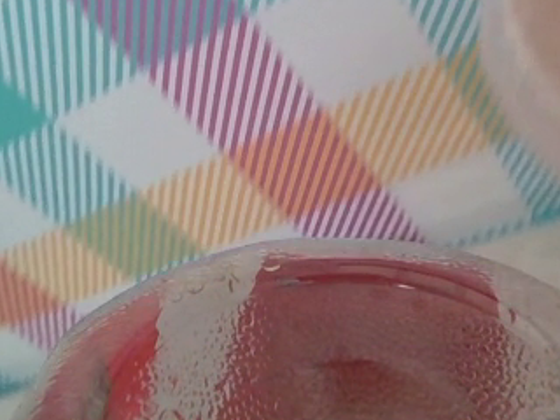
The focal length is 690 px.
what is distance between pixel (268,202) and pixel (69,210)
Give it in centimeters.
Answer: 16.7 centimeters
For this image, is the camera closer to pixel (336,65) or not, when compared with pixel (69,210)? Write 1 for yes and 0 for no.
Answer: 1
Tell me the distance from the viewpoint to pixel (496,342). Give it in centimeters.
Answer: 8.5 centimeters
